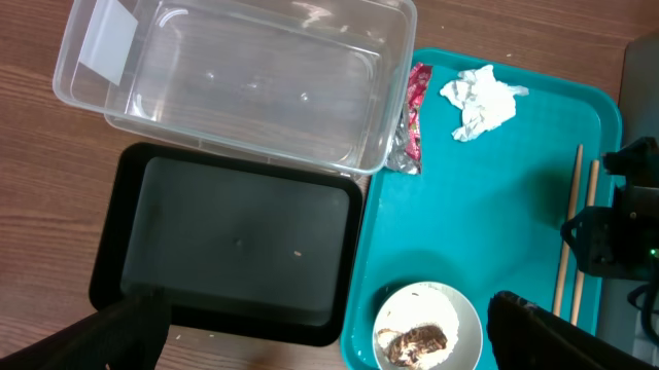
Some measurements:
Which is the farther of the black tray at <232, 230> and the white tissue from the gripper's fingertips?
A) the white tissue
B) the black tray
A
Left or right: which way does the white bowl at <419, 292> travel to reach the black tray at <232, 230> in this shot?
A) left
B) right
A
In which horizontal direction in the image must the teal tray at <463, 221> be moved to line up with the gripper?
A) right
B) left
B
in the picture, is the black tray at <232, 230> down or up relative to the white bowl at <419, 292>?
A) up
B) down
A
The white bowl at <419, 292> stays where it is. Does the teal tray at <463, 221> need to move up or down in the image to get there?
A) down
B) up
A
